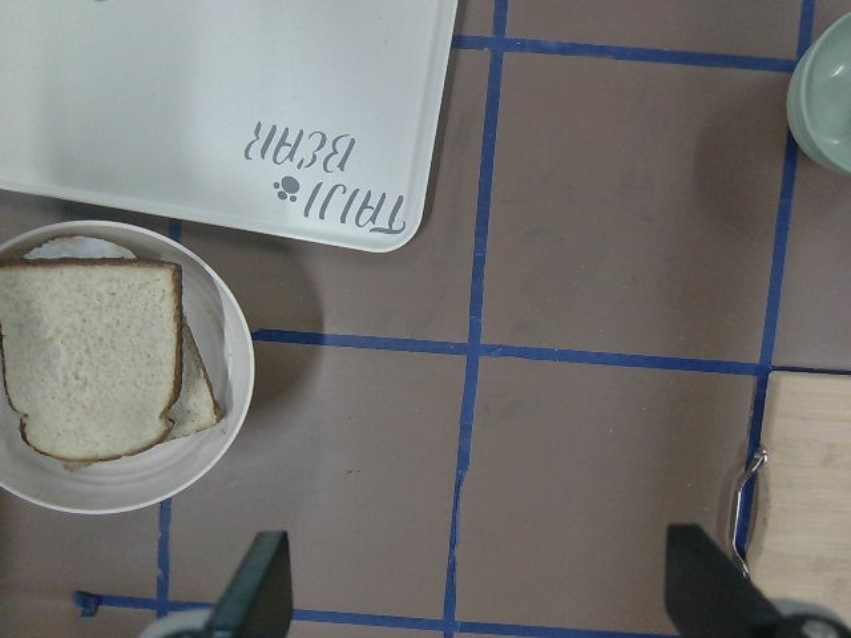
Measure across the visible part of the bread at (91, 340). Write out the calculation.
Physical size: about 14.5 cm
Opposite edges: (91, 259), (91, 460)
Size in pixels = 460 - 259 = 201 px
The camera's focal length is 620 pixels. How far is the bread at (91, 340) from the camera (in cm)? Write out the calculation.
Depth = focal length * physical size / size in pixels = 620 * 14.5 / 201 = 44.7 cm
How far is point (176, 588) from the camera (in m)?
0.523
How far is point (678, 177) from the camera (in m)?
0.486
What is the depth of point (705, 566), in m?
0.125
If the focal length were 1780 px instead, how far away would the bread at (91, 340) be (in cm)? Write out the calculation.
Depth = focal length * physical size / size in pixels = 1780 * 14.5 / 201 = 128.4 cm
